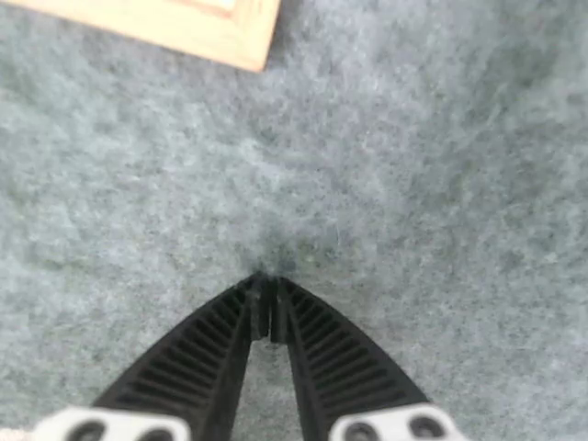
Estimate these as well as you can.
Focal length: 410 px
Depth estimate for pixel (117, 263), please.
11.3 centimeters
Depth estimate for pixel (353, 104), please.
10.6 centimeters
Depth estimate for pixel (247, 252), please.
11.5 centimeters
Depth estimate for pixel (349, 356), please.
9.2 centimeters
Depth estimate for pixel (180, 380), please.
8.3 centimeters
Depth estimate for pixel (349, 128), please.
10.7 centimeters
